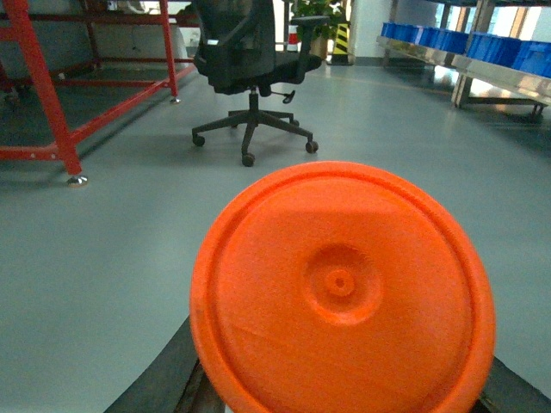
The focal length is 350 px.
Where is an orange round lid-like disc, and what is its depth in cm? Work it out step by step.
Pixel: (341, 296)
Edge pixels: (191, 287), (489, 287)
Span in pixels = 489 − 191 = 298 px
Real span ≈ 5.6 cm
Distance = focal length × real span / span in pixels = 350 × 5.6 / 298 = 6.6 cm
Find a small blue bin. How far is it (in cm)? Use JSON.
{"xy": [488, 47], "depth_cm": 203.7}
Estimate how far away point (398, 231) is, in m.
0.064
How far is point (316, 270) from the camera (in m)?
0.064
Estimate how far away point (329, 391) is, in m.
0.063
